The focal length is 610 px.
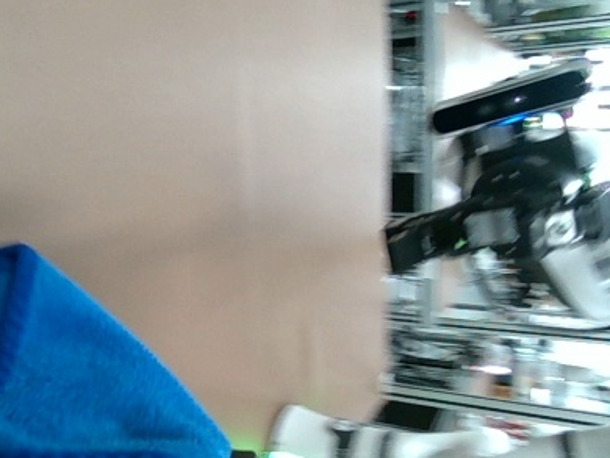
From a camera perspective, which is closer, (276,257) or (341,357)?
(276,257)

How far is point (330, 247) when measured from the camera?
129.1 centimetres

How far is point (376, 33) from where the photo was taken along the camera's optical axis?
1.53m

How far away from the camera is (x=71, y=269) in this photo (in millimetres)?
610

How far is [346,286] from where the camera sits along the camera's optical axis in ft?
4.58

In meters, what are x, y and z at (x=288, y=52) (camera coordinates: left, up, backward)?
(0.030, 0.303, -1.075)

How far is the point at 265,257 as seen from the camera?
3.321ft

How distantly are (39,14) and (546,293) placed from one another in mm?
516

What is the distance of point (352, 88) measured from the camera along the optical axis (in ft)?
4.57

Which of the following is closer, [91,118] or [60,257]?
[60,257]

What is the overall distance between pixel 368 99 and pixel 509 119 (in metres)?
1.07

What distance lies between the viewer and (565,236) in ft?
1.39

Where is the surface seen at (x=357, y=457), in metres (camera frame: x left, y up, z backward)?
(-0.091, -0.398, -1.034)

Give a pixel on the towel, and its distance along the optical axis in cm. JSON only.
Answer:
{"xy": [21, 397], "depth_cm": 16.1}

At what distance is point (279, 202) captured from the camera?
1.06 m

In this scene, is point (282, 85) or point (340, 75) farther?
point (340, 75)

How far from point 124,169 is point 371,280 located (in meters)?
0.99

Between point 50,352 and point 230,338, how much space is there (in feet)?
2.47
